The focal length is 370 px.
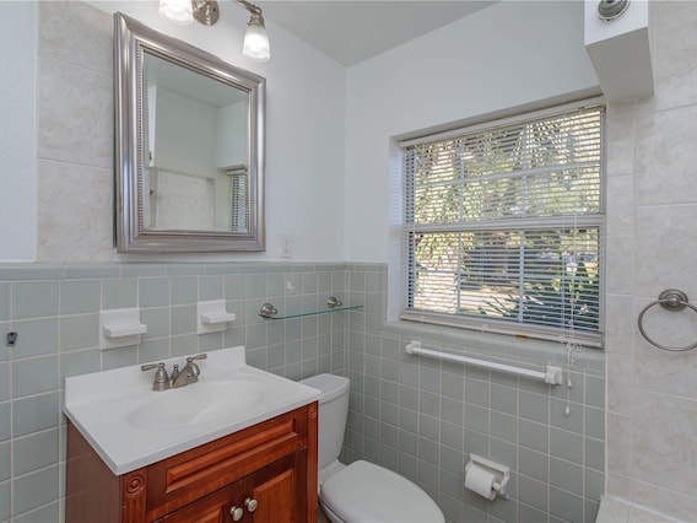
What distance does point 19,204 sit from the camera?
3.49ft

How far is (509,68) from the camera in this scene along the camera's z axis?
1.63 m

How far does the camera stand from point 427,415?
6.03 ft

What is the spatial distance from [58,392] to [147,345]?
0.28 m

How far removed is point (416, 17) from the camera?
1747 mm

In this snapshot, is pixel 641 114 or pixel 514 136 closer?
pixel 641 114

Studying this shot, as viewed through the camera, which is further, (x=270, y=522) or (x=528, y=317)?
(x=528, y=317)

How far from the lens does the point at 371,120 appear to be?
208 centimetres

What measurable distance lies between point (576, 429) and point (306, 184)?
5.21 feet

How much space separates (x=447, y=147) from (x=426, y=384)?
1.20m

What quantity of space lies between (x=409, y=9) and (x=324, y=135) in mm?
704

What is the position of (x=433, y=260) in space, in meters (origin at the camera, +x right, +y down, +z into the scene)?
(0.45, 0.00, 1.98)

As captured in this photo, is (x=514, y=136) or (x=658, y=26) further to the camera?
(x=514, y=136)

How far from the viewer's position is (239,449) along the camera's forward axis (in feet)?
3.53

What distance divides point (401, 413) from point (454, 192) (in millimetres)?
1162

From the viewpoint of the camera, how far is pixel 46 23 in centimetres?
109

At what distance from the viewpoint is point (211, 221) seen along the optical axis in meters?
1.51

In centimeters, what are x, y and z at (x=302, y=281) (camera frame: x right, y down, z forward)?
(-24, 10, 190)

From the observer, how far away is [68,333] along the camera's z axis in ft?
3.72

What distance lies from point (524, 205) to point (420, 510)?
1.32 meters

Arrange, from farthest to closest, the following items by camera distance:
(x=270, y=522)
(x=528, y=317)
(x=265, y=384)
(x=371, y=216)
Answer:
(x=371, y=216) > (x=528, y=317) > (x=265, y=384) > (x=270, y=522)

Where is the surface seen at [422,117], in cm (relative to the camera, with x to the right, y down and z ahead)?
(37, -72, 188)

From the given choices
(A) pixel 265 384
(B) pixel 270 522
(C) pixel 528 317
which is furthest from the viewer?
(C) pixel 528 317
